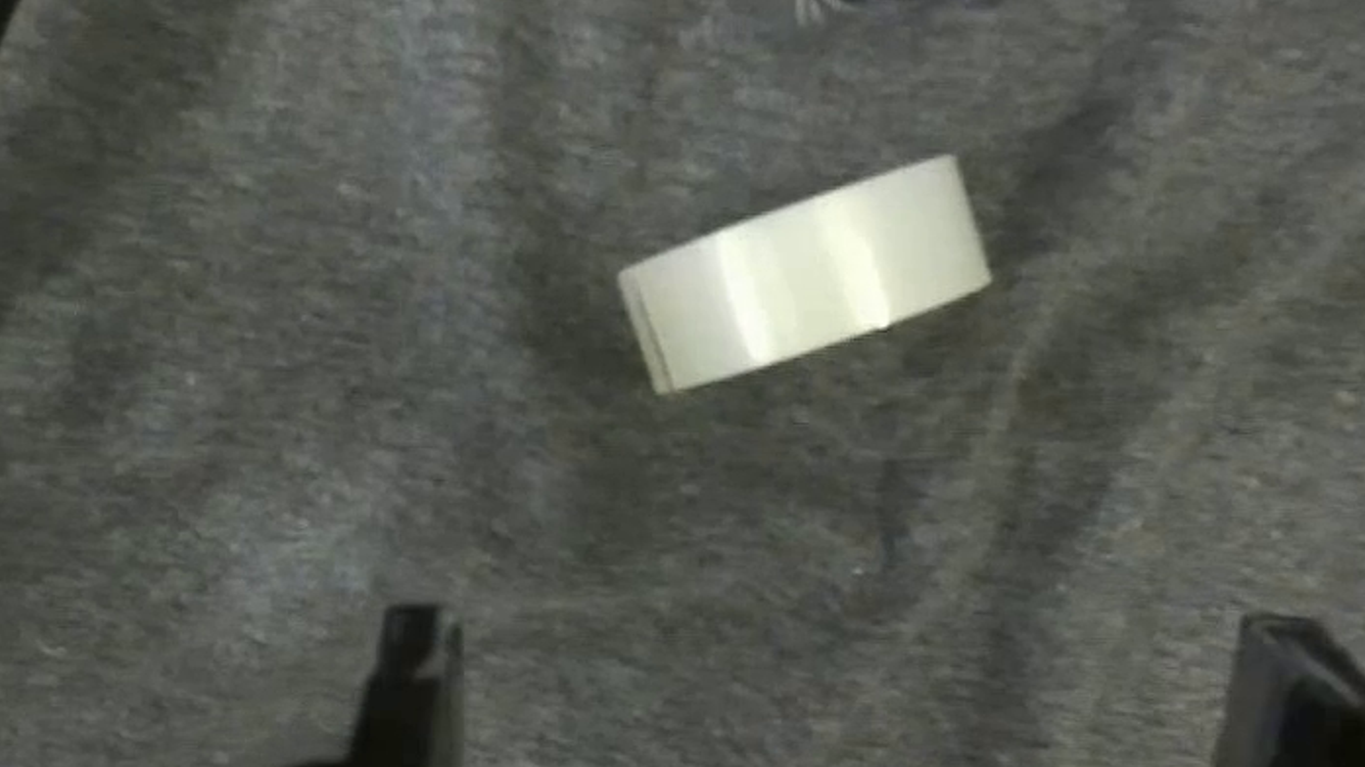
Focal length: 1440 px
> The length of the white tape roll @ column 807, row 276 is what? Measure in inches.
2.2
> Could you tell me the width of the white tape roll @ column 807, row 276? Measure in inches.
0.8
